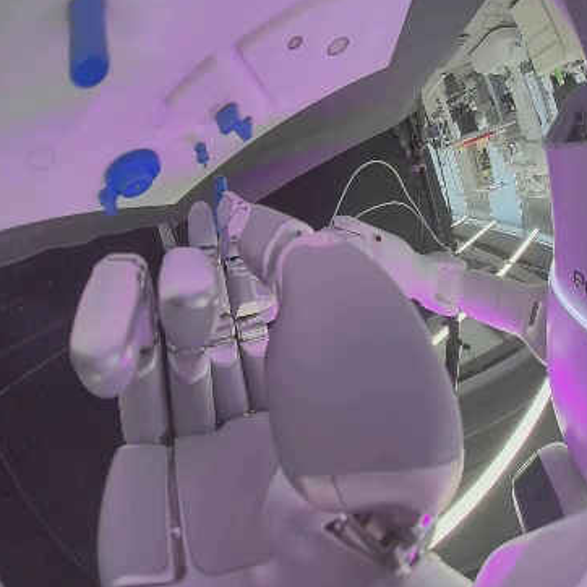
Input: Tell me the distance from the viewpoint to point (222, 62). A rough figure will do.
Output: 12 cm from the camera.
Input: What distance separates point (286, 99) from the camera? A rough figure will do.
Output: 22 cm.
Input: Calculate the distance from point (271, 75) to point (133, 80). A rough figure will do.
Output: Approximately 12 cm.
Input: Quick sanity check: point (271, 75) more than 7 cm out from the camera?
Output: yes
